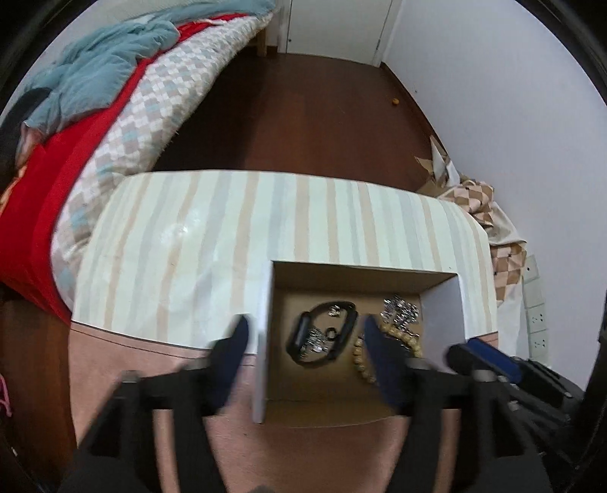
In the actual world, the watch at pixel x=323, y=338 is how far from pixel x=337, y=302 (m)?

~0.038 m

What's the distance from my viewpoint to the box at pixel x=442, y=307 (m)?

~0.206 m

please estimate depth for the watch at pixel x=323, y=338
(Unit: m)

~0.219 m

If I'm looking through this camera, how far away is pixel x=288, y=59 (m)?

~1.403 m

